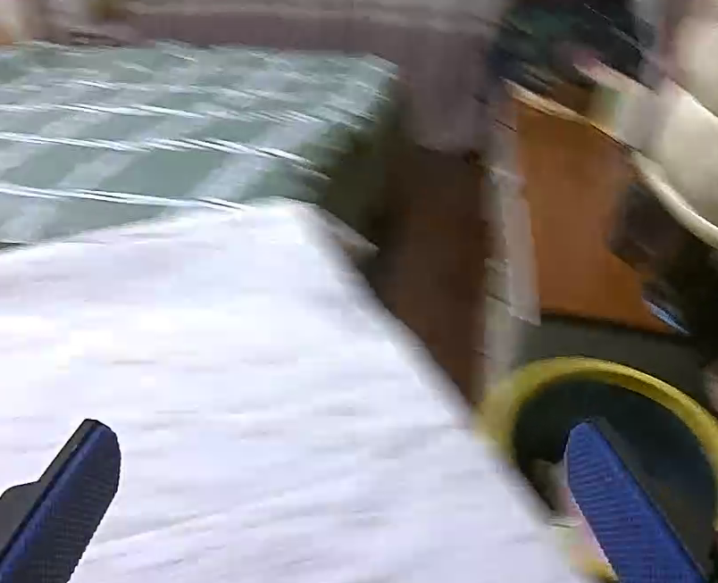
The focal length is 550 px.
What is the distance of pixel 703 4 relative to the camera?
0.492m

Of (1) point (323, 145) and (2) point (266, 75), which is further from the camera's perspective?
(2) point (266, 75)

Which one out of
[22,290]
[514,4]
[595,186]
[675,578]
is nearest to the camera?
[675,578]

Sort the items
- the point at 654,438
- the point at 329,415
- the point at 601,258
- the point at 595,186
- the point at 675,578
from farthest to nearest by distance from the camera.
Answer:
the point at 595,186, the point at 601,258, the point at 654,438, the point at 329,415, the point at 675,578

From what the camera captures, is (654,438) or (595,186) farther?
(595,186)

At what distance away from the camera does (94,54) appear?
2.226 metres

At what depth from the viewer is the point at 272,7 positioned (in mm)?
2859

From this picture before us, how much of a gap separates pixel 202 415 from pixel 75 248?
222mm

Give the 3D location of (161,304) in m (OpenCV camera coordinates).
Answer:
(-0.159, 0.011, 0.421)

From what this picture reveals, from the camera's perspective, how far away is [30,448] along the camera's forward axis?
0.286 meters

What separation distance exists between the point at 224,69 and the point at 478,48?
1.503 meters

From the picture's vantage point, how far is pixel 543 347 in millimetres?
798

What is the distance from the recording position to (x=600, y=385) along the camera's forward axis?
0.477m

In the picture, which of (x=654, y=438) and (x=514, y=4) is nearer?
(x=654, y=438)

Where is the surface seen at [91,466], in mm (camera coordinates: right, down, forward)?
(-52, 35, 95)

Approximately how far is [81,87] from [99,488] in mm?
2057

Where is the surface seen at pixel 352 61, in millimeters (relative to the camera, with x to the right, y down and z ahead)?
(-22, -961, 2153)

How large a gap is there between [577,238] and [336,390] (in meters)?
0.778

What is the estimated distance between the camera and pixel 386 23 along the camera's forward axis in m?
2.796

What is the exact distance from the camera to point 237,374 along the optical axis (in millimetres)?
367

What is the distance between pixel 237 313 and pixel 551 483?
0.329 meters

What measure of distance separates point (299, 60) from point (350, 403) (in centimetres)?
203.8

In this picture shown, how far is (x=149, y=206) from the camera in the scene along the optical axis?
0.933 meters
